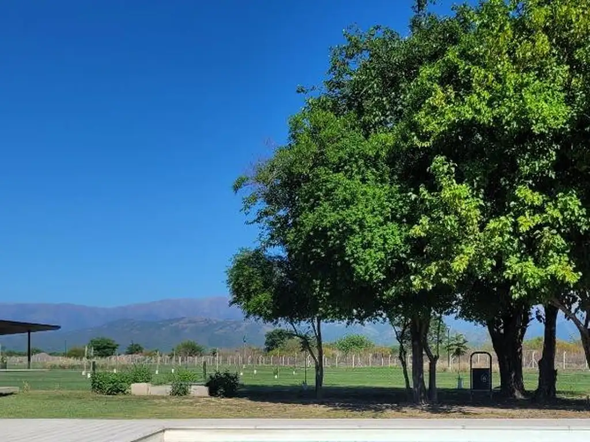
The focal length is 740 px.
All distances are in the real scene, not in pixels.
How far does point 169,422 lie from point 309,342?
15.1 metres

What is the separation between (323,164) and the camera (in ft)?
70.1

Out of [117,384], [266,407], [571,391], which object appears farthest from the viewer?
[571,391]

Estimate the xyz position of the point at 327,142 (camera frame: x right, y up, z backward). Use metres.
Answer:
(0.94, 2.26, -21.31)

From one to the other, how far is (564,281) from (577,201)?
186 centimetres

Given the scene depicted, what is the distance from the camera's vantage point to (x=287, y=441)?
46.6 ft

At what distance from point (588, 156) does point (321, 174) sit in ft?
22.8

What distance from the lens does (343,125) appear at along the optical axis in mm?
21859

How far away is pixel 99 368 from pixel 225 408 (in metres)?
41.3

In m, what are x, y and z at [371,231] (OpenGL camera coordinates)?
(1.89, -0.26, -18.34)

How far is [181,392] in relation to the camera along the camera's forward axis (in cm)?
2736

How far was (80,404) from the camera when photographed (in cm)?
2323

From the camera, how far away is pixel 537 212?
1695 centimetres

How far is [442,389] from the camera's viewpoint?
34.8 metres

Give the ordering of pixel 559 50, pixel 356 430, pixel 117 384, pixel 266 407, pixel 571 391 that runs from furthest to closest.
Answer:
pixel 571 391 > pixel 117 384 > pixel 266 407 > pixel 559 50 > pixel 356 430

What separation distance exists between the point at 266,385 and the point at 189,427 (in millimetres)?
23377

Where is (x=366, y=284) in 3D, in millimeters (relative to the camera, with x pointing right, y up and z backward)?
(1875, -1664, -19391)

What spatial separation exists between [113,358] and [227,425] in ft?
216

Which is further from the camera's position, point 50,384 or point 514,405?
point 50,384

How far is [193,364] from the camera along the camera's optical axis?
75938 millimetres

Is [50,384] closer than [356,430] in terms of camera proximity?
No

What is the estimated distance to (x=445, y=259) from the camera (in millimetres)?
17609

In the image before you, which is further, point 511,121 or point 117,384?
point 117,384
